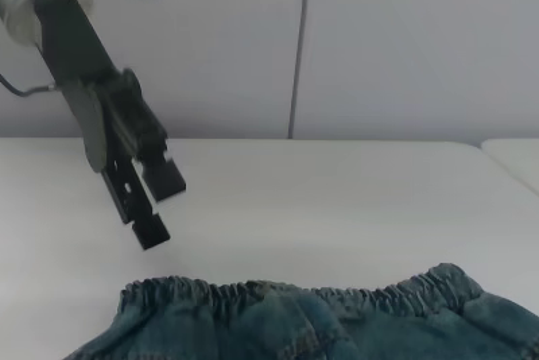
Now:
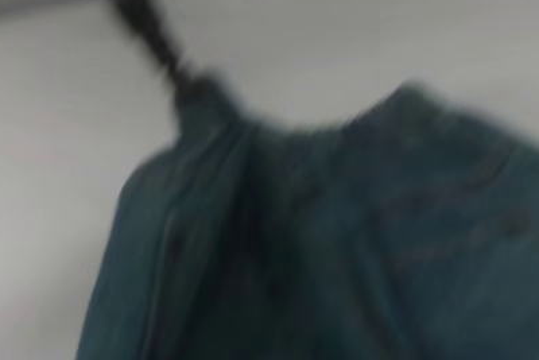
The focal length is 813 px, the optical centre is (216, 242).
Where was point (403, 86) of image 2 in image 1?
[438, 268]
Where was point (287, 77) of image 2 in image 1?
[315, 238]
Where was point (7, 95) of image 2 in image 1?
[26, 201]
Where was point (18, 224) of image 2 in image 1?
[9, 322]
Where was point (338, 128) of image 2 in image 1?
[365, 294]
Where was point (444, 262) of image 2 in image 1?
out of view
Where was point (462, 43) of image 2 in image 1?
[496, 242]
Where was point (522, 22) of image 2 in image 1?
out of view
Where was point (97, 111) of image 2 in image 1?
[116, 232]
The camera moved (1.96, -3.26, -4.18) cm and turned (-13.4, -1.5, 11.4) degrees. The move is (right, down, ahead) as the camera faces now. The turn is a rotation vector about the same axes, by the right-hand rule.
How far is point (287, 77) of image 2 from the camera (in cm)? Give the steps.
In image 1: (315, 238)
Lens distortion: small
With the camera's turn undone = (315, 238) rotated by (13.4, 1.5, -11.4) degrees = (318, 22)
Parallax in y = 22 - 77 = -55 px
Pixels from centre = 22 - 242 = -220 px
Depth = (focal length * move down - pixels from centre * move ahead) / parallax = (813 * (-3.26) - (-220) * (-4.18)) / (-55) = (-2650.38 - 919.6) / (-55) = -3569.98 / (-55) = 64.9 cm
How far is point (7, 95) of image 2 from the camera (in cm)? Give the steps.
In image 1: (26, 201)
Lens distortion: small
With the camera's turn undone = (26, 201) rotated by (13.4, 1.5, -11.4) degrees = (18, 45)
Parallax in y = 45 - 95 = -50 px
Pixels from centre = 45 - 242 = -197 px
Depth = (focal length * move down - pixels from centre * move ahead) / parallax = (813 * (-3.26) - (-197) * (-4.18)) / (-50) = (-2650.38 - 823.46) / (-50) = -3473.84 / (-50) = 69.5 cm
